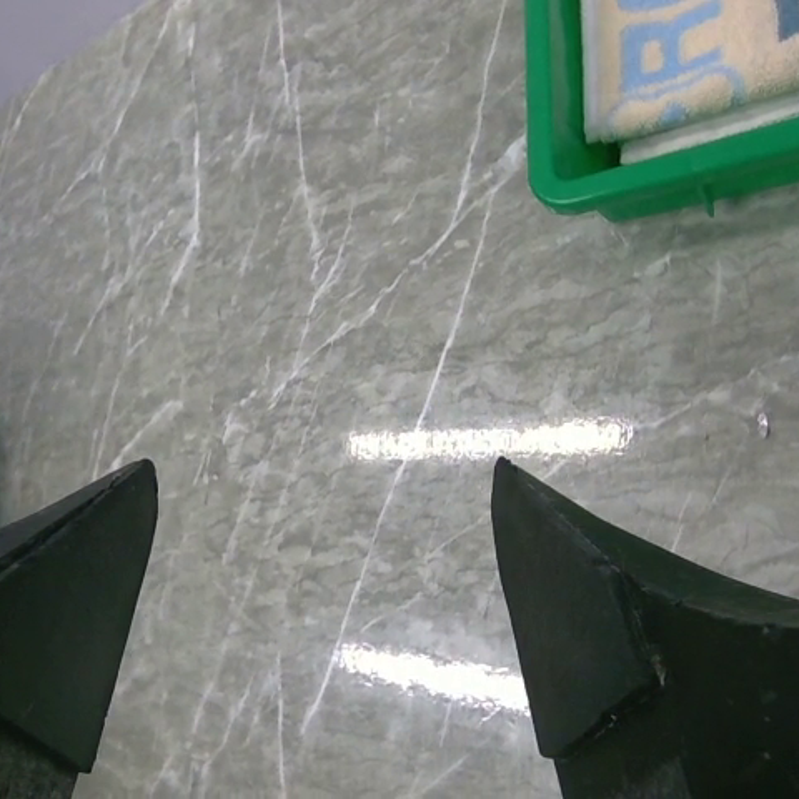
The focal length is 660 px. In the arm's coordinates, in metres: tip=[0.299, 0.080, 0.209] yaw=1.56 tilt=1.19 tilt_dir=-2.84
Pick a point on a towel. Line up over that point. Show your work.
Towel: pixel (666, 62)
Going straight down, the gripper lands at: (601, 507)
Gap right in the image ≈ 0.053 m
Gap up in the image ≈ 0.193 m
Image right, in the arm's axes = (cos(yaw), sin(yaw)) = (cos(1.56), sin(1.56)) = (0.011, 1.000)
Image up, in the arm's axes = (-sin(yaw), cos(yaw)) = (-1.000, 0.011)
Move = gap right · image right + gap up · image up = 0.053 · (0.011, 1.000) + 0.193 · (-1.000, 0.011) = (-0.192, 0.055) m
Goal = tip + move = (0.299, 0.080) + (-0.192, 0.055) = (0.107, 0.135) m
Distance to move = √((-0.192)² + 0.055²) = 0.200 m
Lined up to begin with (within 0.02 m)? 0.200 ≥ 0.02, so no
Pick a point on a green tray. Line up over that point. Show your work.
Green tray: pixel (576, 175)
Going straight down, the gripper lands at: (601, 507)
Gap right in the image ≈ 0.014 m, after correcting for the viewing angle (in raw pixels, the point is left of the landing spot)
Gap up in the image ≈ 0.143 m
Image right, in the arm's axes = (cos(yaw), sin(yaw)) = (cos(1.56), sin(1.56)) = (0.011, 1.000)
Image up, in the arm's axes = (-sin(yaw), cos(yaw)) = (-1.000, 0.011)
Move = gap right · image right + gap up · image up = 0.014 · (0.011, 1.000) + 0.143 · (-1.000, 0.011) = (-0.143, 0.016) m
Goal = tip + move = (0.299, 0.080) + (-0.143, 0.016) = (0.156, 0.096) m
Distance to move = √((-0.143)² + 0.016²) = 0.144 m
Lined up to begin with (within 0.02 m)? 0.144 ≥ 0.02, so no
